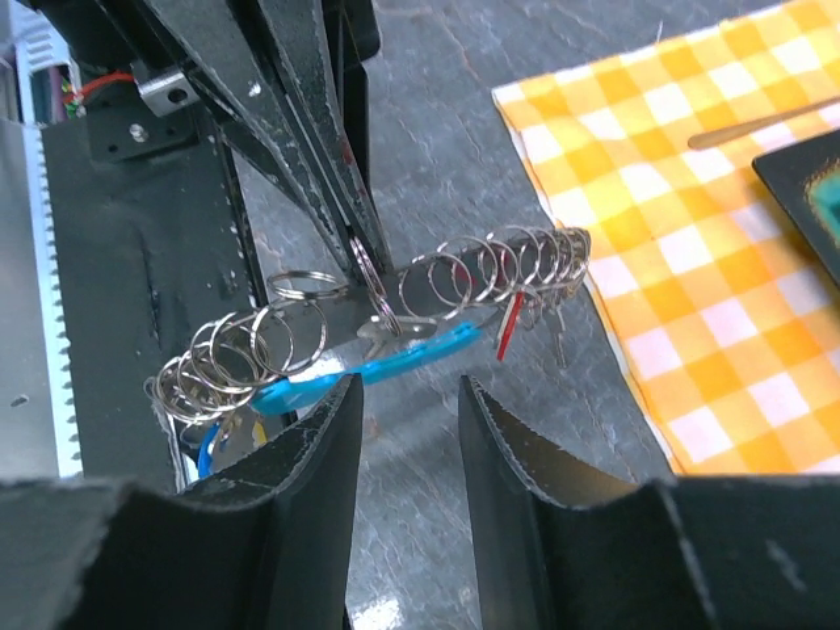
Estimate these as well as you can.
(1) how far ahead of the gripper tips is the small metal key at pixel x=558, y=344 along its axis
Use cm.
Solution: 10.2 centimeters.
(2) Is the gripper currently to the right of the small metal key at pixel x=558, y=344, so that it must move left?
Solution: No.
